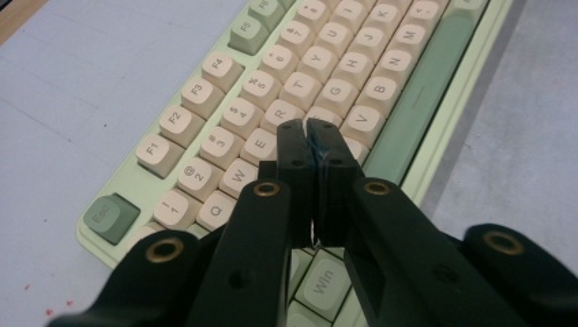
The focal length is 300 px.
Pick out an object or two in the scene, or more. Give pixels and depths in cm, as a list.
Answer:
- Esc key (112,217): 13.6 cm

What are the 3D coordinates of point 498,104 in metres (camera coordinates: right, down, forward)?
(0.115, -0.033, 0.162)

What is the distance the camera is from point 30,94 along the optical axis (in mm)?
239

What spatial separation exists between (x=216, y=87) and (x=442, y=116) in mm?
115

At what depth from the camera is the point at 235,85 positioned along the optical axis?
0.164 metres

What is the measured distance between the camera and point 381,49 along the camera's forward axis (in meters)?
0.158

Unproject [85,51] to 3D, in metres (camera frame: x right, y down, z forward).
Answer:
(-0.173, -0.096, 0.249)

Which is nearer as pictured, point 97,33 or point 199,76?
point 199,76

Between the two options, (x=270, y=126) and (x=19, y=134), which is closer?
(x=270, y=126)

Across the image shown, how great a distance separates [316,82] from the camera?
15.4cm

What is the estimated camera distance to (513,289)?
0.052 metres

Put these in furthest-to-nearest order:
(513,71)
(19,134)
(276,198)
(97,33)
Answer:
(97,33)
(19,134)
(513,71)
(276,198)

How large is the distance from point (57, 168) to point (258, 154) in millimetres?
158

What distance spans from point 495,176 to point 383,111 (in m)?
0.066

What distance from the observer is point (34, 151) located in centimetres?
21.3

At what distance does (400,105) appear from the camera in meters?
0.143

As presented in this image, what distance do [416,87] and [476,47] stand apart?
0.046 meters

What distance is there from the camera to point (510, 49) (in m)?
0.174
